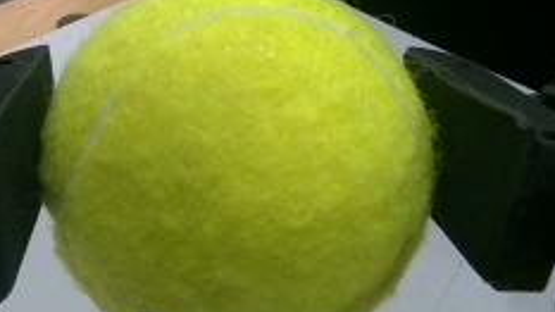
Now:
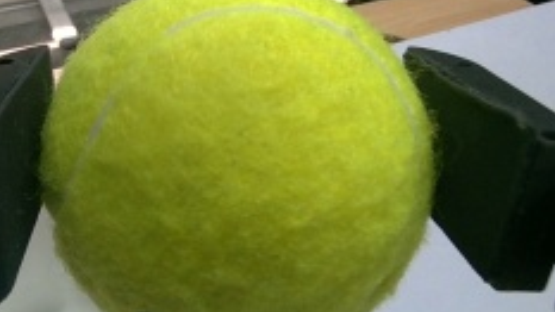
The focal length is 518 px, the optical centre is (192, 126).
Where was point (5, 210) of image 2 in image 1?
on the gripper
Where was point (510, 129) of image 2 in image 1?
on the gripper
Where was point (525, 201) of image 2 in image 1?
on the gripper
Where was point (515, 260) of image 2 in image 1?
on the gripper
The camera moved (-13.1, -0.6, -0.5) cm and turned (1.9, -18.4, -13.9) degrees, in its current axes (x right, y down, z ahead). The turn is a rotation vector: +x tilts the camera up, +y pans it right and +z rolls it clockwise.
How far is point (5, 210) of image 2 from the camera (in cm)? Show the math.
Match in image 1: it moves with the camera, so can't triangulate
Depth by eye ≈ 7.9 cm
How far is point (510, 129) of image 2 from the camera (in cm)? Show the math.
Match in image 1: it moves with the camera, so can't triangulate
Depth by eye ≈ 7.3 cm
